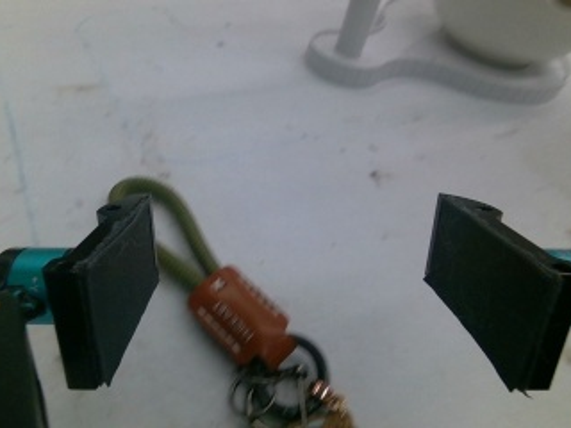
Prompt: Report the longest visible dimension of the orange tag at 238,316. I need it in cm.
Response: 3.9 cm

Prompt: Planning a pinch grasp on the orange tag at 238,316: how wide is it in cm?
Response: 2.3 cm

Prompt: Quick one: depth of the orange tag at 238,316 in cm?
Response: 13.6 cm

